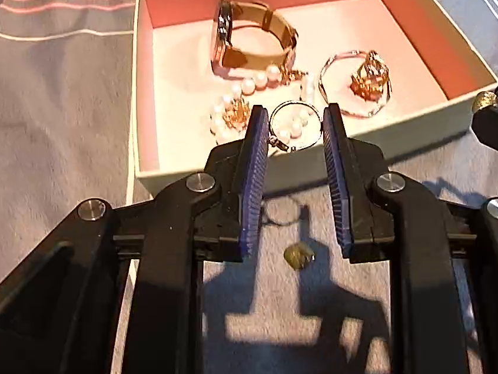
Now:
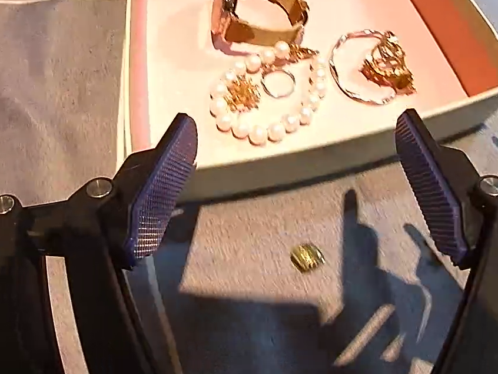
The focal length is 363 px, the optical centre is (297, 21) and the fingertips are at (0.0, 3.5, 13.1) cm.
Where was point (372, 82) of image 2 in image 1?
[358, 97]
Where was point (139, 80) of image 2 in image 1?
[147, 104]
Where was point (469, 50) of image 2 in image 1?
[449, 62]
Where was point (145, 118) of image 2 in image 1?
[152, 136]
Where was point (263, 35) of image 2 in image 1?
[255, 60]
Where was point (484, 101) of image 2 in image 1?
[457, 105]
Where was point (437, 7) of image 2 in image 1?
[418, 25]
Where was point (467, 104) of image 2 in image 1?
[439, 109]
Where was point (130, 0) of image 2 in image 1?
[136, 34]
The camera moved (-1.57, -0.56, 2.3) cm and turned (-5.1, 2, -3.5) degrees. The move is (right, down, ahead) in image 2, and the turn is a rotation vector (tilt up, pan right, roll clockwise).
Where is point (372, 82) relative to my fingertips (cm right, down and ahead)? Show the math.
In image 1: (358, 97)
Lens distortion: small
Without the rotation = (358, 97) rotated by (5.1, -2, 3.5) degrees = (341, 67)
Shift in x = 341 - 372 = -31 px
Pixels from centre = 341 - 297 = 44 px
Depth = (focal length × move right - pixels from centre × move ahead) / shift = (363 × (-1.57) - 44 × 2.3) / (-31) = (-569.91 - 101.2) / (-31) = -671.11 / (-31) = 21.6 cm
Right of the camera ≈ 4.6 cm
Down from the camera ≈ 3.7 cm
Offset = (right, down, depth) - fingertips = (4.6, 3.7, 21.6) - (0.0, 3.5, 13.1) = (4.6, 0.2, 8.5) cm
Would the fingertips close on that exact spot? no
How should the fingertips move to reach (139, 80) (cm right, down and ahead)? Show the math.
In image 1: (147, 104)
Lens distortion: too large to triangulate
Depth ≈ 16.7 cm
Right of the camera ≈ -7.9 cm
Down from the camera ≈ 3.0 cm
Offset = (right, down, depth) - fingertips = (-7.9, 3.0, 16.7) - (0.0, 3.5, 13.1) = (-7.9, -0.5, 3.6) cm
Would the fingertips close on that exact spot? no
